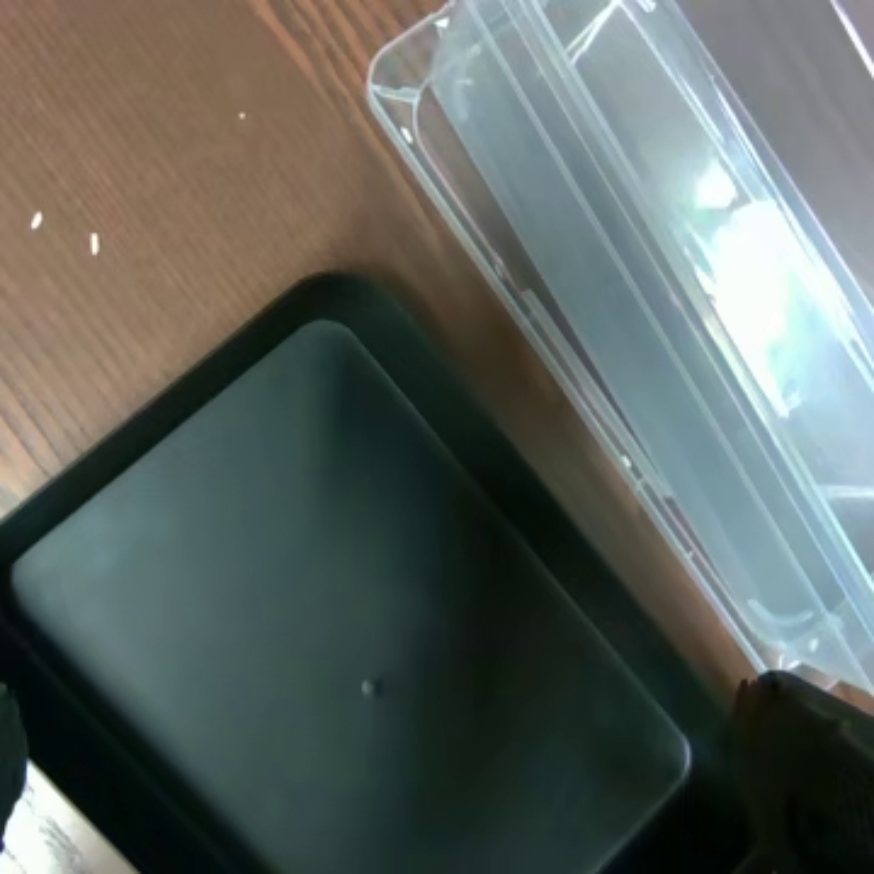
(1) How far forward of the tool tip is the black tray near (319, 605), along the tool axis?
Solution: Roughly 6.8 inches
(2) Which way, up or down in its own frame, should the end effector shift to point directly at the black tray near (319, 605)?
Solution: Down
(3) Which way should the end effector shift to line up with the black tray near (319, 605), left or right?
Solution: Left
